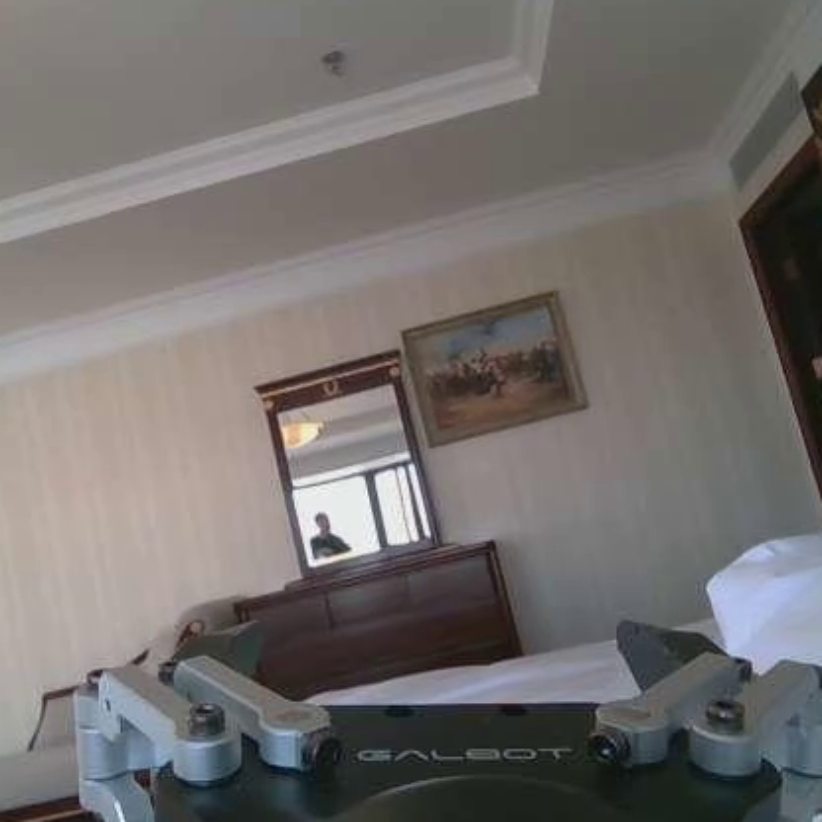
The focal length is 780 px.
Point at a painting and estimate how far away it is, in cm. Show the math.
Pixel: (494, 368)
Edge pixels: (416, 389), (571, 349)
Span in pixels = √((571 − 416)² + (389 − 349)²) = 160 px
True span ≈ 79.8 cm
Distance = focal length × true span ÷ span in pixels = 780 × 79.8 ÷ 160 = 389.0 cm
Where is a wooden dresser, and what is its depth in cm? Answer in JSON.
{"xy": [423, 611], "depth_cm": 335.6}
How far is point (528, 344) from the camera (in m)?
3.905
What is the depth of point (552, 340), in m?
3.896
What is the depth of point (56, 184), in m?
3.054
